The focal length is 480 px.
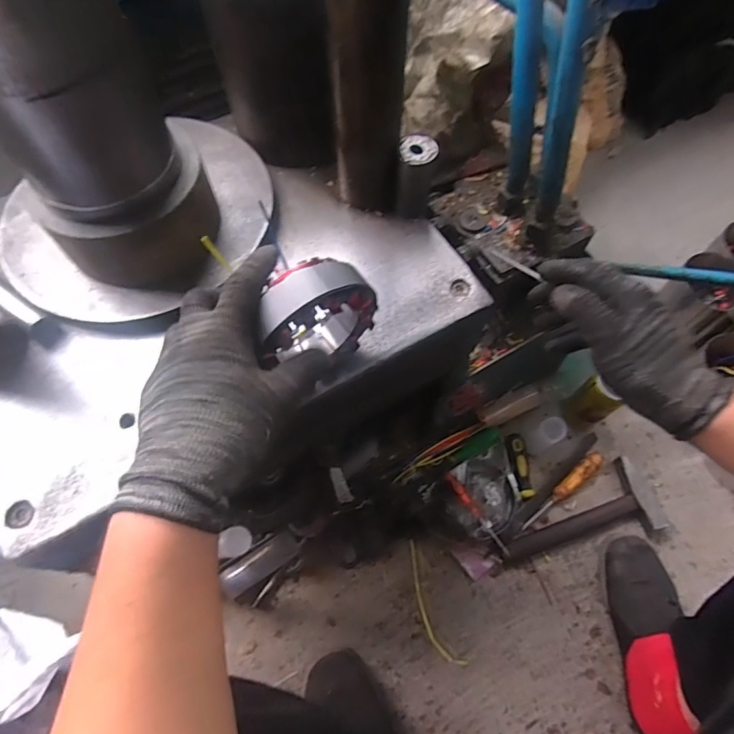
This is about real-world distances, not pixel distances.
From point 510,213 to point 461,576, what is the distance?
544 millimetres

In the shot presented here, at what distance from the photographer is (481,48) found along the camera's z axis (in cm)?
58.1

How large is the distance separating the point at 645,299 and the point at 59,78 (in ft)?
1.39

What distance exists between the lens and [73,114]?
327mm

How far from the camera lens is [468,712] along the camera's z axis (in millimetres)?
686

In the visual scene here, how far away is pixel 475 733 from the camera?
2.217 feet

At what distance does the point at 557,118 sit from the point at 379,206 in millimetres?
190

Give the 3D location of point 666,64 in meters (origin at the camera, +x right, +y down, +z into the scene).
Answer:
(0.691, -0.699, 1.103)

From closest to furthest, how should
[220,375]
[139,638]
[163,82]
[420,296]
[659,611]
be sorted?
[139,638]
[220,375]
[420,296]
[163,82]
[659,611]

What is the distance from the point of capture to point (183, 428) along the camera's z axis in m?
0.28

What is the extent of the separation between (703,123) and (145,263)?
4.745 ft

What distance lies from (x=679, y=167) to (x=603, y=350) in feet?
3.54

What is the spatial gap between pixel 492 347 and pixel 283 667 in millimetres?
551

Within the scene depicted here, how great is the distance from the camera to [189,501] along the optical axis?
0.26 meters

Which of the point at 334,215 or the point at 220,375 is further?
the point at 334,215

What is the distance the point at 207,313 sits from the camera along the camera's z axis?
1.048ft

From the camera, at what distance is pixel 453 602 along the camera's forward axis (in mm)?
743

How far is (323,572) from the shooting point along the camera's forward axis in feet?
2.48

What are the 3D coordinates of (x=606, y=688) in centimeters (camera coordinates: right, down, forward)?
(34.5, 46.4, 69.8)

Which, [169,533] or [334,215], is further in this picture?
[334,215]

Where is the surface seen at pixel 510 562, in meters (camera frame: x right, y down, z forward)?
(0.226, 0.308, 0.763)

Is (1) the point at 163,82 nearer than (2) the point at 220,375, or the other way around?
(2) the point at 220,375

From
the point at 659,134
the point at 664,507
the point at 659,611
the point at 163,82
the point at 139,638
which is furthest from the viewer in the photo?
the point at 659,134
